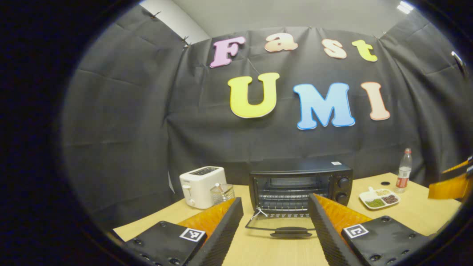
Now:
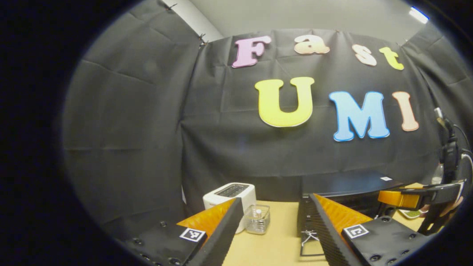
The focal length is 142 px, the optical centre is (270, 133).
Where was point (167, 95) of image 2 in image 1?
[154, 95]
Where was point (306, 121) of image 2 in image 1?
[270, 112]
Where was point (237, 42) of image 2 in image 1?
[215, 44]
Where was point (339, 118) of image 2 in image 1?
[302, 108]
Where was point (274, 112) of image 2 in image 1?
[243, 105]
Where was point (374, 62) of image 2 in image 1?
[344, 55]
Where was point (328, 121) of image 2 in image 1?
[293, 112]
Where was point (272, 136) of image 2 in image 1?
[242, 126]
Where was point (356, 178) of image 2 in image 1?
[309, 161]
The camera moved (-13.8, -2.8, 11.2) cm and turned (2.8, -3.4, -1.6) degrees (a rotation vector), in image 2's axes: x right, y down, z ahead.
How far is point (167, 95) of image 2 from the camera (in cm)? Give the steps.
Same point in image 1: (154, 95)
Lens distortion: too large to triangulate
Estimated depth ≈ 67.5 cm
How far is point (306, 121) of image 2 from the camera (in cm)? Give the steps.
Same point in image 1: (270, 112)
Lens distortion: small
With the camera's turn undone = (270, 112) rotated by (-2.8, 3.4, 1.6) degrees = (279, 119)
Disparity in x = 279 − 306 = -27 px
Pixels from centre = 279 − 270 = 9 px
Depth = (focal length × move right − pixels from centre × move ahead) ÷ disparity = (142 × (-13.8) − 9 × 11.2) ÷ (-27) = (-1959.6 − 100.8) ÷ (-27) = -2060.4 ÷ (-27) = 76.3 cm
